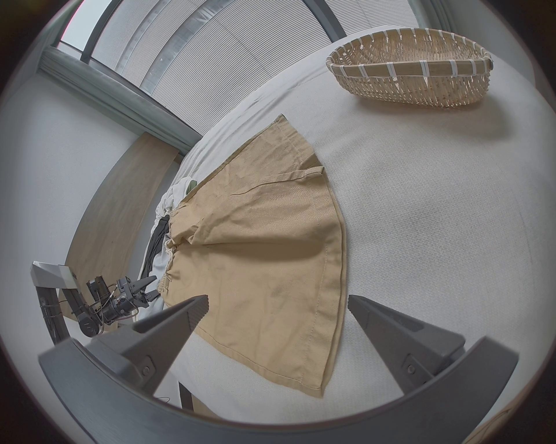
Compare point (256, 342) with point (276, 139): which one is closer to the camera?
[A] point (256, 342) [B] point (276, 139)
A
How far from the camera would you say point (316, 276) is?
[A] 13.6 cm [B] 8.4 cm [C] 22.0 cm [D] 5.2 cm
A
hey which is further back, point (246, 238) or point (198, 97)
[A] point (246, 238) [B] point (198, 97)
B
